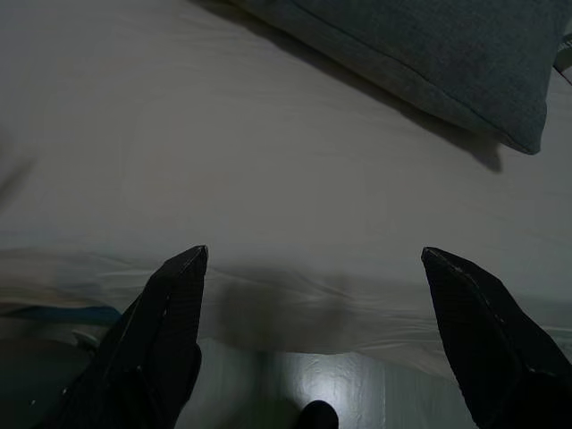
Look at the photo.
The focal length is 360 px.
Q: Give the depth of the point at <458, 84> relative to the camera. Report lengths in mm. A rough figure will do.
A: 271
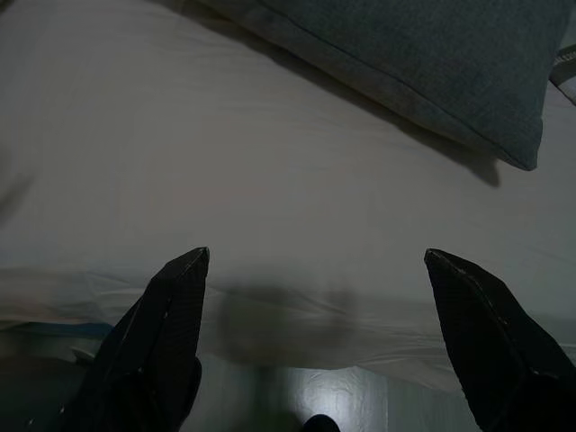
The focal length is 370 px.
Q: Give the depth of the point at <275, 114> relative to the camera. Report lengths in mm. A rough figure will do.
A: 343
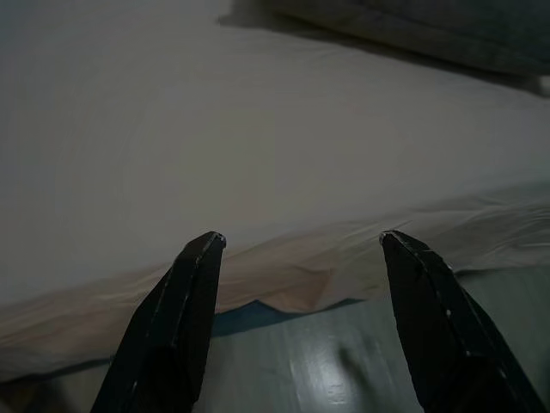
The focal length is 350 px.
Q: Give the depth of the point at <258, 296> relative to the camera. Report lengths in mm. A rough figure will do.
A: 455
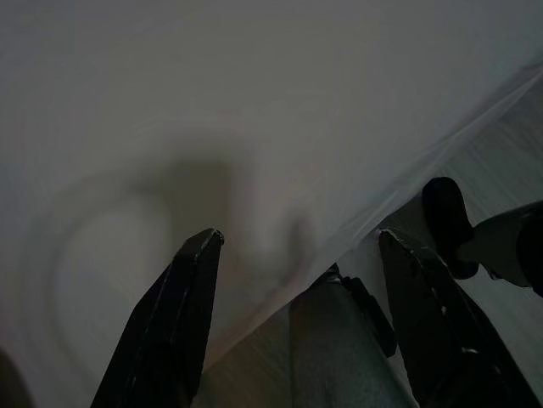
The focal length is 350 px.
Q: Give the depth of the point at <327, 18> relative to the camera. Report lengths in mm. A rough figure will do.
A: 215
